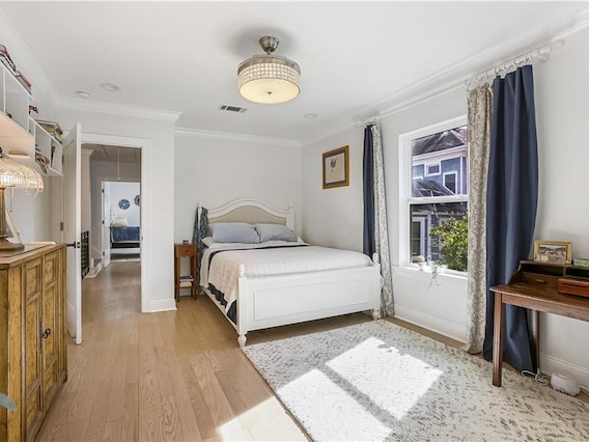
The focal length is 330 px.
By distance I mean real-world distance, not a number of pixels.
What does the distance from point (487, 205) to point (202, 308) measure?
11.0ft

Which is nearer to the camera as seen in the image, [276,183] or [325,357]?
[325,357]

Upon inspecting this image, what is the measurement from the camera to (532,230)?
2.40 m

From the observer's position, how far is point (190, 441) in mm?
1735

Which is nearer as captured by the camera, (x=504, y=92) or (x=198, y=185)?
(x=504, y=92)

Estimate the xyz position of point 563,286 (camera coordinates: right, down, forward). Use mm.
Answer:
(1660, 406, 2038)

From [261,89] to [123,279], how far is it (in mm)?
5053

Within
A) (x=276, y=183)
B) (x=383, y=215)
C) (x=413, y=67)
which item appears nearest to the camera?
(x=413, y=67)

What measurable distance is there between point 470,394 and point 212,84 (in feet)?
10.9

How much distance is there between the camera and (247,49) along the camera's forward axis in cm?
253

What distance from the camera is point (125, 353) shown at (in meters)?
2.82

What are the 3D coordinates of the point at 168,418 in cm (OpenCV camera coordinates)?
(-73, 115, 193)

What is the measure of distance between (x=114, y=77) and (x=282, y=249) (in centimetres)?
256

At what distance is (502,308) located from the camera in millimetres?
2197

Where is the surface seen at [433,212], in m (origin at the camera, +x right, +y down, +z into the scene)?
(1.48, -0.09, 3.51)

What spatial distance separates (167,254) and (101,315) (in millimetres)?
989

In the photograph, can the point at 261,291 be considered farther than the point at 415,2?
Yes

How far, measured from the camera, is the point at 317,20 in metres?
2.16

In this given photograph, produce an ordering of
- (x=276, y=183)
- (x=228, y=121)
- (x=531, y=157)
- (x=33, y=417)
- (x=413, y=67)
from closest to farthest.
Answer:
(x=33, y=417) < (x=531, y=157) < (x=413, y=67) < (x=228, y=121) < (x=276, y=183)

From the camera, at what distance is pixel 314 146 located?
533 centimetres

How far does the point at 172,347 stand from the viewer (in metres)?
2.97

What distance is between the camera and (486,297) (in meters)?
2.68

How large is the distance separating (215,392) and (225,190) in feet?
11.3
